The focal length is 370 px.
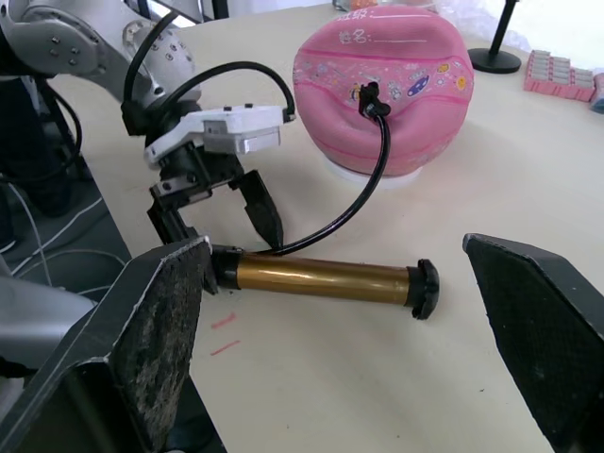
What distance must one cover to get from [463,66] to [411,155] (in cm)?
8.5

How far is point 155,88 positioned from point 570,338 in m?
0.282

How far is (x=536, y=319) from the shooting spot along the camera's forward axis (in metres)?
0.072

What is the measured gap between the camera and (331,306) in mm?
287

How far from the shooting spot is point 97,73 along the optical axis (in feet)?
0.880

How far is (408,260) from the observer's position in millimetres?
320

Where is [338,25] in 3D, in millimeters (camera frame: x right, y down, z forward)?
(35, -197, 364)

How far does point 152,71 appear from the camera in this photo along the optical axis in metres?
0.265

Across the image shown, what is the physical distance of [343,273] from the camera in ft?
0.915

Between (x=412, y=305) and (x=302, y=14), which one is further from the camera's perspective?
(x=302, y=14)

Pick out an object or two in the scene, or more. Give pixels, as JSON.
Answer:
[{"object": "needle", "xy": [367, 92]}]

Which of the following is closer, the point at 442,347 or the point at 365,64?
the point at 442,347

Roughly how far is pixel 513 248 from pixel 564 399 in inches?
1.22

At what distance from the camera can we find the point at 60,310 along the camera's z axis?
0.413 meters

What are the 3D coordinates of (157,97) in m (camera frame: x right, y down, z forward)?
(-0.106, -0.093, 0.269)

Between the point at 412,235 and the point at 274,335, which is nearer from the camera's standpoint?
the point at 274,335

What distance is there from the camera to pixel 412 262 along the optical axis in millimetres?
318
